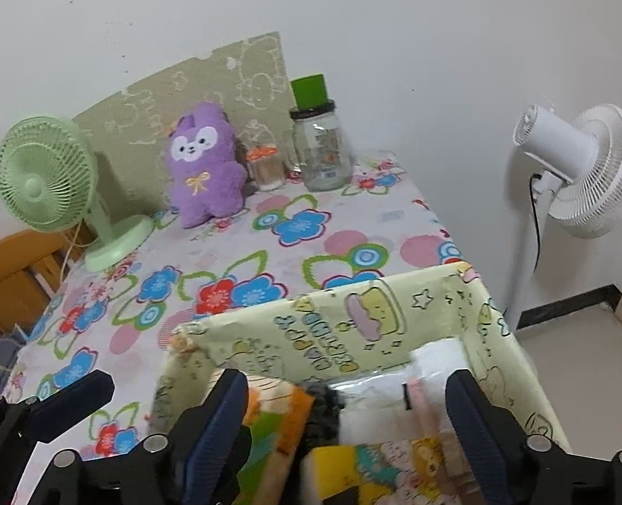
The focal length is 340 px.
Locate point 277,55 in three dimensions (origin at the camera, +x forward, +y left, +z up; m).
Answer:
(0.545, 0.070, 0.362)

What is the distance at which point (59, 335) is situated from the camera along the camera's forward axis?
1.390 ft

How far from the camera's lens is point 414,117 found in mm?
616

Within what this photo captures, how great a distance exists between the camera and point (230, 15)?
49.4 cm

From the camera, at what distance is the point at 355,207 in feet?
1.577

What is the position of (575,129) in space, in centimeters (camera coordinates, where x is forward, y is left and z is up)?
(45.1, -47.0, 24.4)

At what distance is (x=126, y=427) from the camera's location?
10.37 inches

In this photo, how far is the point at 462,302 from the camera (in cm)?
19.0

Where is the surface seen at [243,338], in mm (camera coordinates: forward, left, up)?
(209, 44, -54)

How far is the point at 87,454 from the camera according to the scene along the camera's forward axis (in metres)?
0.242

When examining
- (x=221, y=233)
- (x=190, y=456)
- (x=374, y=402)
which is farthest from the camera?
(x=221, y=233)

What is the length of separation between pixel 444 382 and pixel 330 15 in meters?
0.606

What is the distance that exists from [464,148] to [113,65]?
74.7 centimetres

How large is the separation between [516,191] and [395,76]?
0.404m

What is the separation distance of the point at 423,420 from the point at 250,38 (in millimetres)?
629

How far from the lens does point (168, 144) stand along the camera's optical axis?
0.566 meters

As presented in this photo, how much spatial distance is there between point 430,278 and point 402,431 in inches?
3.63

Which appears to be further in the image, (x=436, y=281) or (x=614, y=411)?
(x=614, y=411)

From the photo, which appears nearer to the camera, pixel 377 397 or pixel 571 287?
pixel 377 397

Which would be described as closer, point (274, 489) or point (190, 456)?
point (190, 456)

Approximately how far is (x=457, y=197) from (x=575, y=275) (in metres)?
0.615

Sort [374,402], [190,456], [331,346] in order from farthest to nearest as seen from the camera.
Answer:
[331,346] → [374,402] → [190,456]

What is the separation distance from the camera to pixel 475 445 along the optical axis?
7.3 centimetres
